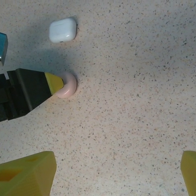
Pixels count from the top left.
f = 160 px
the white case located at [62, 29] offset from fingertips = left: 102mm; up: 57mm; forward: 260mm
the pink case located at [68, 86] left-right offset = left: 87mm
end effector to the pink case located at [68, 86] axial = 199mm
